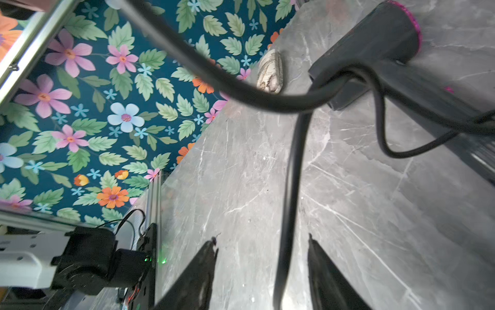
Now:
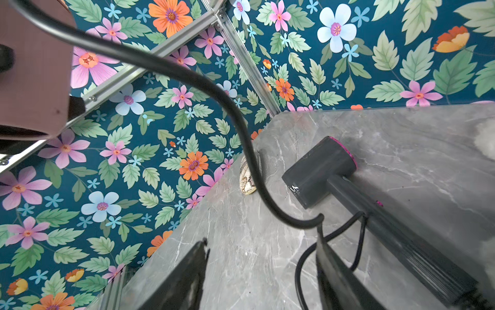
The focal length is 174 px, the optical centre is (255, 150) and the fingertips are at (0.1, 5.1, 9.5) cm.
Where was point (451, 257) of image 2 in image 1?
out of view
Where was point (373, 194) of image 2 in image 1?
[438, 83]
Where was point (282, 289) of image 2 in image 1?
[301, 188]
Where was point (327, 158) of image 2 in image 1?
[378, 35]
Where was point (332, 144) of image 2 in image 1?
[390, 12]
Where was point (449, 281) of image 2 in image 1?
out of view
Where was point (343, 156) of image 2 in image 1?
[406, 29]
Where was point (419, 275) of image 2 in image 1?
[486, 171]
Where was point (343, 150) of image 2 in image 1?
[407, 18]
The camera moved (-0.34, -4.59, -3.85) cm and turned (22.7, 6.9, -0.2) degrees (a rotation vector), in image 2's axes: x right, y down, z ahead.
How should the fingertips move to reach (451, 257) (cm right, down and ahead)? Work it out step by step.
Match in image 1: out of view, so can't triangulate
Estimated depth ~ 18.1 cm
Right of the camera ~ 20.5 cm
Down from the camera ~ 10.4 cm
From the fingertips = (right, down, depth) - fingertips = (20.5, 10.4, 18.1) - (0.1, 5.1, 9.5) = (20.4, 5.3, 8.6) cm
Is that point where the fingertips would close? no
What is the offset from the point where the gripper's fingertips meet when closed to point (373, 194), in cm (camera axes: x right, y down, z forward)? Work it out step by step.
Match in image 1: (438, 83)
Lens distortion: small, but non-square pixels can throw off triangulation
Estimated depth ~ 27.0 cm
Right of the camera ~ 18.4 cm
Down from the camera ~ 6.4 cm
From the fingertips = (right, down, depth) - fingertips = (18.4, 6.4, 27.0) - (0.1, 5.1, 9.5) = (18.3, 1.3, 17.5) cm
Is that point where the fingertips would close? no
